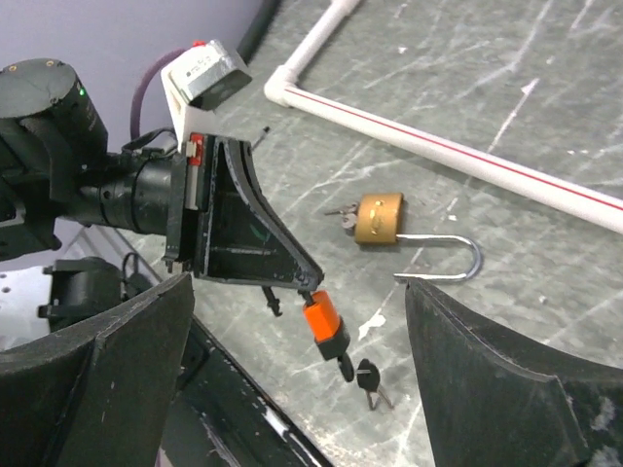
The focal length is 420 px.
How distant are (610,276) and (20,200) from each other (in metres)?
0.443

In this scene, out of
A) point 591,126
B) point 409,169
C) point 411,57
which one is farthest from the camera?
point 411,57

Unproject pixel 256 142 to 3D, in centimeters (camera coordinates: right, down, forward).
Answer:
(-7.8, -13.0, 60.5)

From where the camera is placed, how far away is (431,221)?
1.401ft

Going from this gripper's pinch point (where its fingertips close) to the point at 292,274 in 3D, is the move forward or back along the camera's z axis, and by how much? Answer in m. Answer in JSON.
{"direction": "forward", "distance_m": 0.154}

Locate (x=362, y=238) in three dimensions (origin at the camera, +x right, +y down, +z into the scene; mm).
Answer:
(54, 6, 443)

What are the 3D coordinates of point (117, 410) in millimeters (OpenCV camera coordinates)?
(-43, 39, 93)

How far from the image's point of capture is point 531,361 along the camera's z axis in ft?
0.242

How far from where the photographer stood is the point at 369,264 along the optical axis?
0.442 meters

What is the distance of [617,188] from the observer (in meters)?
0.358

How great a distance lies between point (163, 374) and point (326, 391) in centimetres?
31.4

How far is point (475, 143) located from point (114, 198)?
0.349 meters

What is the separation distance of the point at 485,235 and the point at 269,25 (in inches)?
21.16

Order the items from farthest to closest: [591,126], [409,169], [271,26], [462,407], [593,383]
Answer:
[271,26], [409,169], [591,126], [462,407], [593,383]

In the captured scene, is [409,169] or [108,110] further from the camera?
[108,110]

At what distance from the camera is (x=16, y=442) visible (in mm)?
62

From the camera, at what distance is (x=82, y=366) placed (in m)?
0.079

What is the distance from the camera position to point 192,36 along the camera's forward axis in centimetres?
70.9

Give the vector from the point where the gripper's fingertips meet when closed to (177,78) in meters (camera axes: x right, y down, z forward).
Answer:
(-0.080, -0.117, 0.119)

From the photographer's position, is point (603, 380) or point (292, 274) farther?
point (292, 274)

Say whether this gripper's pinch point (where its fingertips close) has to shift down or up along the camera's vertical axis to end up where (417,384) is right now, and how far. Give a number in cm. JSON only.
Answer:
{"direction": "down", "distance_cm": 11.5}

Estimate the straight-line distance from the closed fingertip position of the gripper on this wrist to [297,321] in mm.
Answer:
315

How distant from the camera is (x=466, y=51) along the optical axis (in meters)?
0.496

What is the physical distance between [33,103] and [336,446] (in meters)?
0.353

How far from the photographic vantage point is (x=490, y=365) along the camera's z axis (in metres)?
0.076

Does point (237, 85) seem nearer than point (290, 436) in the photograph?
Yes

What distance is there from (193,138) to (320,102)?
11.84 inches
